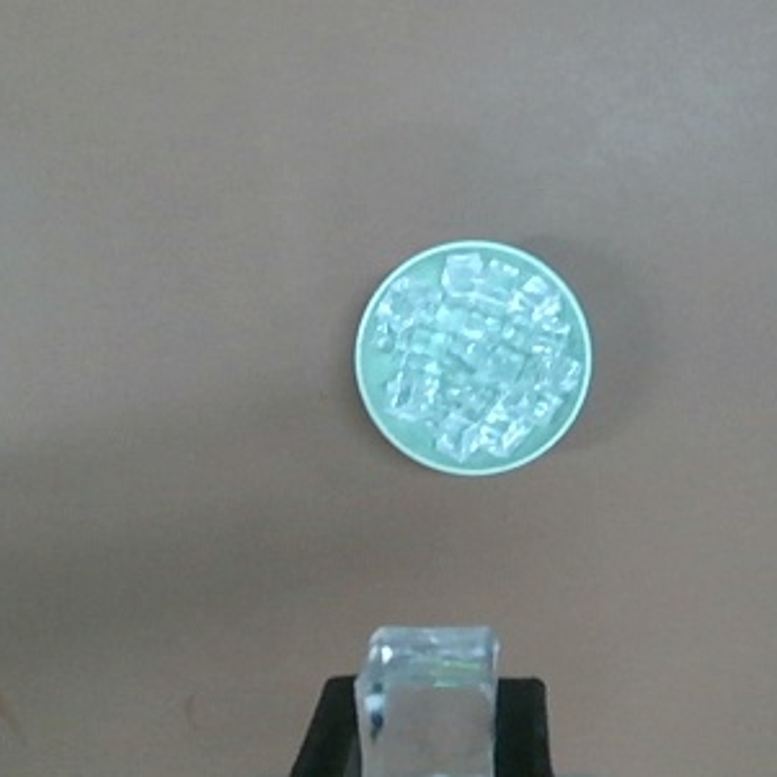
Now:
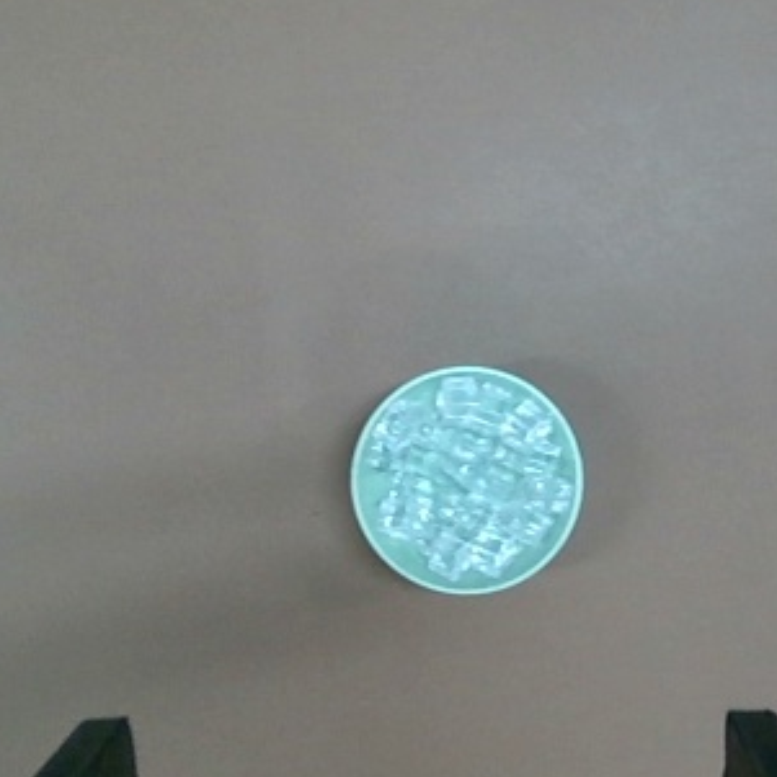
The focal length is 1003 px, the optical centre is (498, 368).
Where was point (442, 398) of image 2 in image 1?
[448, 276]
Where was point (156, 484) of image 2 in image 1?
[162, 368]
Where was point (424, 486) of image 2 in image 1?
[431, 367]
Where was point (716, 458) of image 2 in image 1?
[731, 337]
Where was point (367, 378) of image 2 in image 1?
[372, 258]
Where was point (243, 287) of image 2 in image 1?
[243, 166]
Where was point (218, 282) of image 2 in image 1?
[217, 161]
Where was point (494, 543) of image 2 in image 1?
[502, 423]
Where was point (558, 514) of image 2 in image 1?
[567, 394]
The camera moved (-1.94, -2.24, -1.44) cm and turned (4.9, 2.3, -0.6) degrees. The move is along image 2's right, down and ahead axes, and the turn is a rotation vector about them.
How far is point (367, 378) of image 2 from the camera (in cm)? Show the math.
Same point in image 1: (372, 258)
Lens distortion: small
Without the rotation = (372, 258) rotated by (-4.9, -2.3, 0.6) degrees = (332, 342)
Disparity in y = 342 − 378 = -36 px
Pixels from centre = 342 − 368 = -26 px
Depth = (focal length × move down − pixels from centre × move ahead) / disparity = (1003 × (-2.24) − (-26) × (-1.44)) / (-36) = (-2246.72 − 37.44) / (-36) = -2284.16 / (-36) = 63.4 cm
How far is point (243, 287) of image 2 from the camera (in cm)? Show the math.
Same point in image 1: (243, 166)
Lens distortion: small
Without the rotation = (243, 166) rotated by (-4.9, -2.3, 0.6) degrees = (205, 249)
Disparity in x = 205 − 243 = -38 px
Pixels from centre = 205 − 498 = -293 px
Depth = (focal length × move right − pixels from centre × move ahead) / disparity = (1003 × (-1.94) − (-293) × (-1.44)) / (-38) = (-1945.82 − 421.92) / (-38) = -2367.74 / (-38) = 62.3 cm
